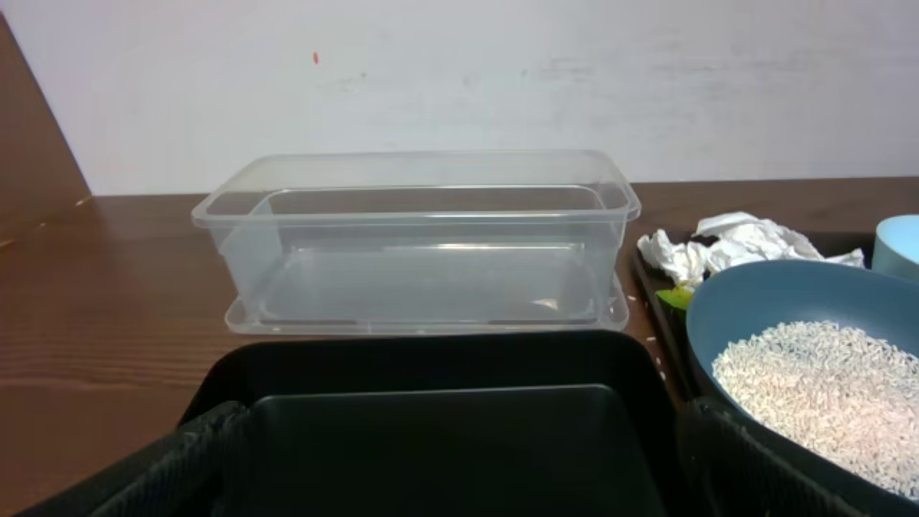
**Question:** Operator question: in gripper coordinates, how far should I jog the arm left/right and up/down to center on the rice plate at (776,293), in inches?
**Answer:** right by 9.2 in; down by 4.0 in

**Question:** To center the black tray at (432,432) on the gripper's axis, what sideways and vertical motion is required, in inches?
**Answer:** left by 0.7 in; down by 5.9 in

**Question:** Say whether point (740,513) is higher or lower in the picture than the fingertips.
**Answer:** lower

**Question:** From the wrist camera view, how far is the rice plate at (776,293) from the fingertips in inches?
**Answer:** 13.5 in

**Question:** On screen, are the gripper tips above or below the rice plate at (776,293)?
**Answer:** below

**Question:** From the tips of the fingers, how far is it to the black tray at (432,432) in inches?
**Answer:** 8.1 in

